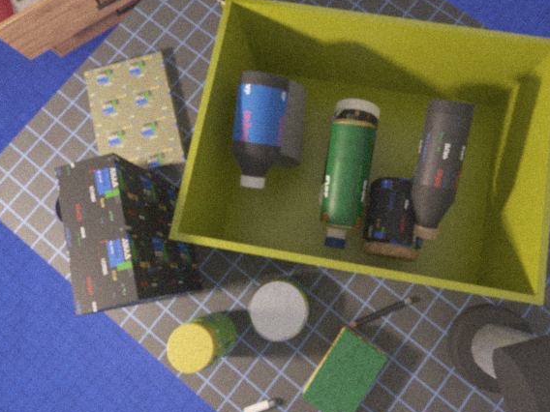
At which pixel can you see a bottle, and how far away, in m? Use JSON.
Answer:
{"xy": [440, 162], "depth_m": 0.432}

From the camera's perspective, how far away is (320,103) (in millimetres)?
615

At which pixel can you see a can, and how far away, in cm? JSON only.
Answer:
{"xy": [278, 309], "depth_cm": 54.2}

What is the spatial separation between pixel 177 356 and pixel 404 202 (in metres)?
0.338

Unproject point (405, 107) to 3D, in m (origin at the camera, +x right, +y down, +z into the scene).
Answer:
(0.206, -0.156, 0.594)

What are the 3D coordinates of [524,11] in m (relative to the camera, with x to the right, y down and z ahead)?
(0.872, -0.684, 1.268)

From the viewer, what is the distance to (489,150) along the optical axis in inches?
22.20

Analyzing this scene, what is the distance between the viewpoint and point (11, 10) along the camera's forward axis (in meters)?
1.181

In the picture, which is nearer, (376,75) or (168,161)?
(376,75)

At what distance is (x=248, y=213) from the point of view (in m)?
0.603

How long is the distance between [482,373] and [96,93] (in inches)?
27.95

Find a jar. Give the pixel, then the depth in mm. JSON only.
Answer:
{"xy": [201, 342], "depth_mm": 480}

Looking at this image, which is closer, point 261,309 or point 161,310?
point 261,309

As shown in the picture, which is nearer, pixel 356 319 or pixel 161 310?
pixel 356 319

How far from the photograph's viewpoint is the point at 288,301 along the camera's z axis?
54.2 centimetres

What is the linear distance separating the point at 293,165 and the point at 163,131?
215 mm

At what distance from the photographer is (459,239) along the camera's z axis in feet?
1.805

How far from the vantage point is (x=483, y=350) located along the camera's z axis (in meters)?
0.457

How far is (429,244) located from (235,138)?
31.7cm

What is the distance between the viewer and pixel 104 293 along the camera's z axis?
41.2cm
